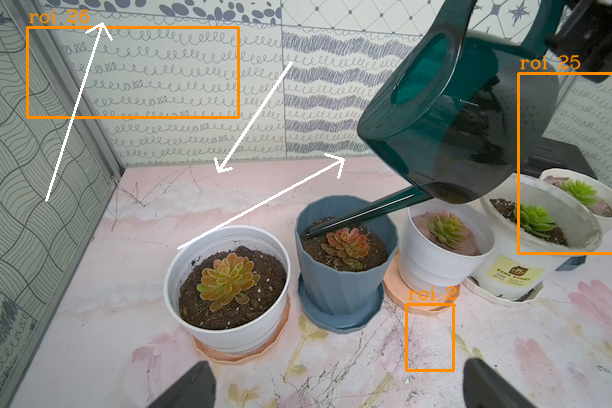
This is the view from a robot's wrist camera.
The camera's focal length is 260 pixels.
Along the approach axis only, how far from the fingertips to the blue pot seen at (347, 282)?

Roughly 182 mm

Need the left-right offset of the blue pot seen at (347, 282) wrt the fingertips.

Right: 10 mm

